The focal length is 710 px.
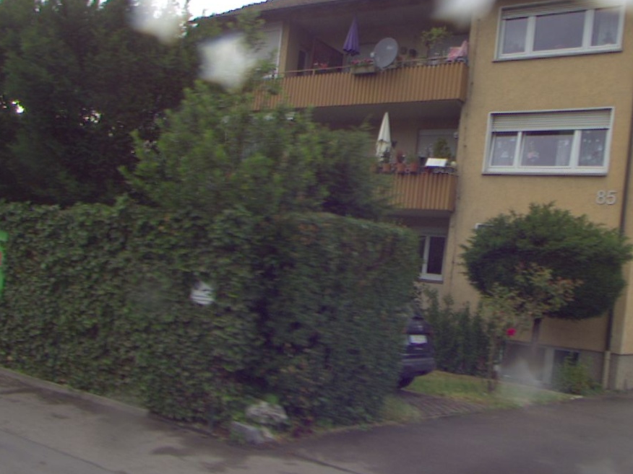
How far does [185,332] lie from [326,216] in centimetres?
167

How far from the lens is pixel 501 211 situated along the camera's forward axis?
57.4ft

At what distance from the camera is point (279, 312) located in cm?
658

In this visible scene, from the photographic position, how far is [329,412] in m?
7.09

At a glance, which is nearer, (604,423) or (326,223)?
(326,223)

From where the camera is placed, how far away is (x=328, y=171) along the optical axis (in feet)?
24.7

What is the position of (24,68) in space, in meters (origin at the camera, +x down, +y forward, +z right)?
(-1.73, 8.16, -3.13)

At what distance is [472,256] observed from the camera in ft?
48.9

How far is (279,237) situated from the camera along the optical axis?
21.7 ft

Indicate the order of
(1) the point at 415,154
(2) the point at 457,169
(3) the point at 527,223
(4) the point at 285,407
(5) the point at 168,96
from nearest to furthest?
(4) the point at 285,407 < (5) the point at 168,96 < (3) the point at 527,223 < (2) the point at 457,169 < (1) the point at 415,154

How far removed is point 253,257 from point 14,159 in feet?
14.4

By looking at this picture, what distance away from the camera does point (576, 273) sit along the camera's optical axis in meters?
13.5

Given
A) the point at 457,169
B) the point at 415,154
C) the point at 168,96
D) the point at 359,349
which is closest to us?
the point at 359,349

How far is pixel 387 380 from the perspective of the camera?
7748 millimetres

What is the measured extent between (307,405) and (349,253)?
58.4 inches

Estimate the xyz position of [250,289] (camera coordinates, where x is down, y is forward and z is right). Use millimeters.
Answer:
(468, 6509, -591)

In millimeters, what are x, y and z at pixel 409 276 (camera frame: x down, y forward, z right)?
(427, 7874, 1041)

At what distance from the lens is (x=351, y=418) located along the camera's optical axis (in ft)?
24.1

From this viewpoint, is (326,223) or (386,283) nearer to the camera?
(326,223)

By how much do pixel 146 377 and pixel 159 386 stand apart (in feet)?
0.62

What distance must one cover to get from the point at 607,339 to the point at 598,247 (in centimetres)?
296

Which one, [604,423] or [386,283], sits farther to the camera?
[604,423]

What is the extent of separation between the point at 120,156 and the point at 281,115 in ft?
8.74
